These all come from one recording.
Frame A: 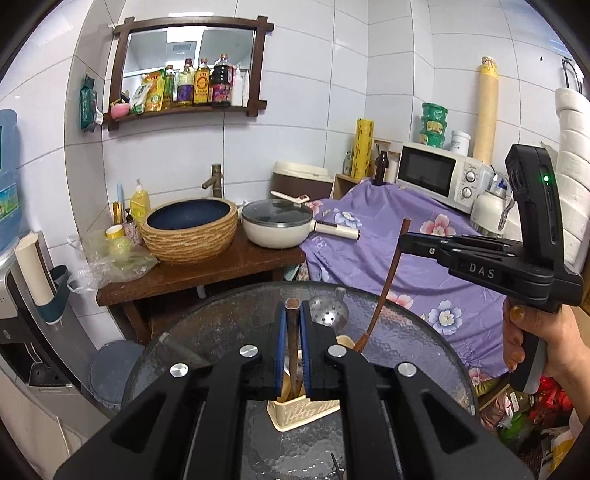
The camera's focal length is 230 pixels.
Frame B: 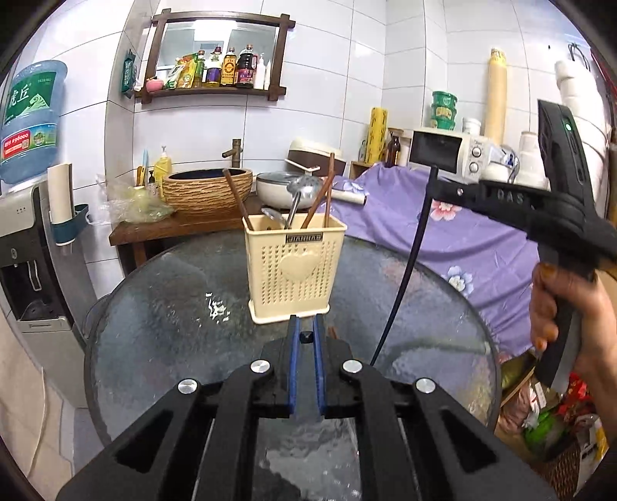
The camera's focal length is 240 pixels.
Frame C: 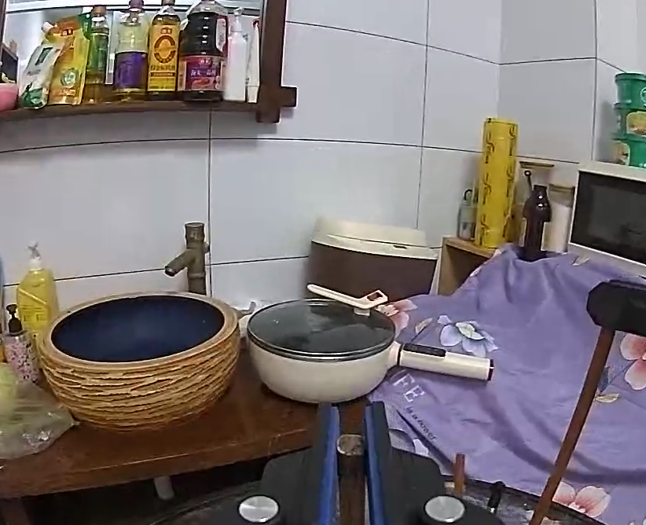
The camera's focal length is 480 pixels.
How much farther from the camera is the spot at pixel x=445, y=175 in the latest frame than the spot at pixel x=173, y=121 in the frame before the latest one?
20.0 in
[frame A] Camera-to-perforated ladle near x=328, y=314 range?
12.1 in
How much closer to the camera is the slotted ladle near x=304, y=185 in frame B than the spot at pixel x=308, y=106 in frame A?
27.6 in
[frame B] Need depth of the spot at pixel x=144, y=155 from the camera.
34.0 in
